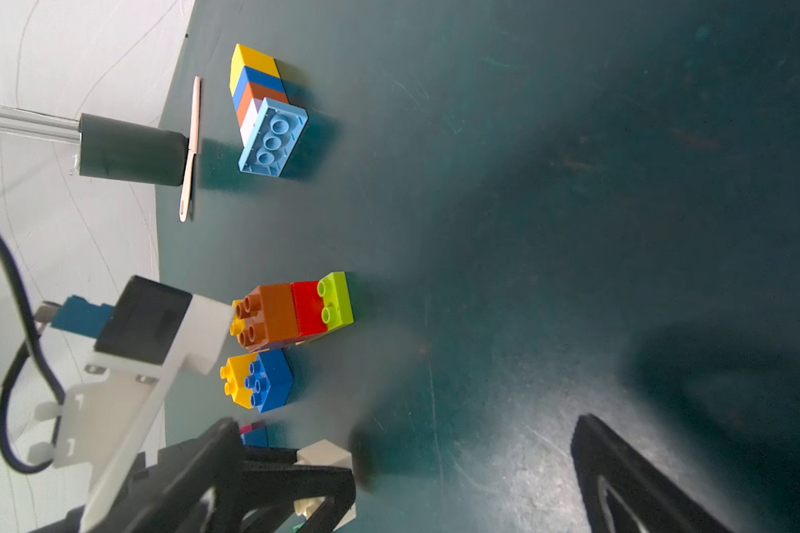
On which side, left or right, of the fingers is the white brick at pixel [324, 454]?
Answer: Left
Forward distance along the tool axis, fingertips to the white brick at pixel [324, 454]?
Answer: 6.7 cm
